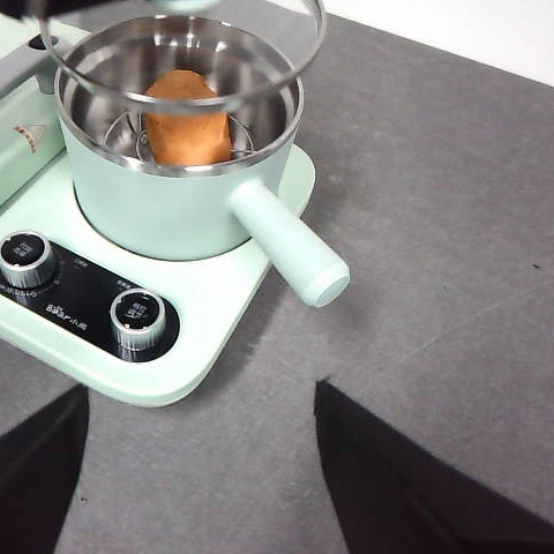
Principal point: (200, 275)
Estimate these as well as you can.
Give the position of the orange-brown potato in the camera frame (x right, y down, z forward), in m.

(-0.011, -0.084, 0.319)

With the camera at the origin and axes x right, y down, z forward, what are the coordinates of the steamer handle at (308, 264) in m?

(0.059, -0.006, 0.283)

